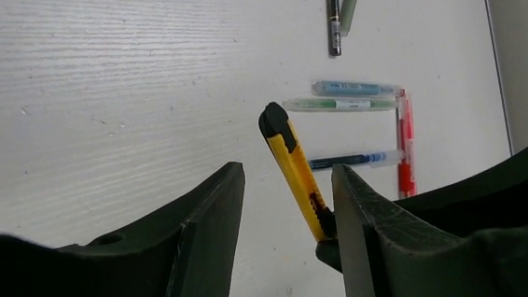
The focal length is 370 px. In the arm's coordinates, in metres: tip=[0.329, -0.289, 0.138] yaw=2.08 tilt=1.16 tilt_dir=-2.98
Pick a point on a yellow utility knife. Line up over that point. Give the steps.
Yellow utility knife: at (276, 129)
Going straight down, the gripper lands at: (175, 176)
Offset right in the image ≈ -0.005 m, ignoring height (the point only appears right of the landing spot because of the viewpoint)
Offset up in the image ≈ 0.016 m
Image right, in the arm's axes = (cos(yaw), sin(yaw)) = (cos(2.08), sin(2.08)) = (-0.487, 0.873)
Image up, in the arm's axes = (-sin(yaw), cos(yaw)) = (-0.873, -0.487)
Move = offset right × image right + offset up × image up = -0.005 × (-0.487, 0.873) + 0.016 × (-0.873, -0.487) = (-0.012, -0.012) m
Goal = tip + move = (0.329, -0.289) + (-0.012, -0.012) = (0.317, -0.301) m
Distance to move = √((-0.012)² + (-0.012)²) = 0.017 m
Lined up to begin with (within 0.02 m)? 0.017 < 0.02, so yes
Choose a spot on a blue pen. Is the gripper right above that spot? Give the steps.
Blue pen: at (332, 88)
Going straight down, the gripper lands at: (175, 176)
Offset right in the image ≈ 0.137 m
Offset up in the image ≈ 0.081 m
Image right, in the arm's axes = (cos(yaw), sin(yaw)) = (cos(2.08), sin(2.08)) = (-0.487, 0.873)
Image up, in the arm's axes = (-sin(yaw), cos(yaw)) = (-0.873, -0.487)
Move = offset right × image right + offset up × image up = 0.137 × (-0.487, 0.873) + 0.081 × (-0.873, -0.487) = (-0.137, 0.080) m
Goal = tip + move = (0.329, -0.289) + (-0.137, 0.080) = (0.192, -0.209) m
Distance to move = √((-0.137)² + 0.080²) = 0.159 m
Lined up (within 0.02 m)? 0.159 ≥ 0.02, so no
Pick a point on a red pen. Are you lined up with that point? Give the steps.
Red pen: at (407, 183)
Going straight down, the gripper lands at: (175, 176)
Offset right in the image ≈ 0.256 m
Offset up in the image ≈ -0.005 m
Image right, in the arm's axes = (cos(yaw), sin(yaw)) = (cos(2.08), sin(2.08)) = (-0.487, 0.873)
Image up, in the arm's axes = (-sin(yaw), cos(yaw)) = (-0.873, -0.487)
Move = offset right × image right + offset up × image up = 0.256 × (-0.487, 0.873) + (-0.005) × (-0.873, -0.487) = (-0.120, 0.226) m
Goal = tip + move = (0.329, -0.289) + (-0.120, 0.226) = (0.209, -0.063) m
Distance to move = √((-0.120)² + 0.226²) = 0.256 m
Lined up (within 0.02 m)? 0.256 ≥ 0.02, so no
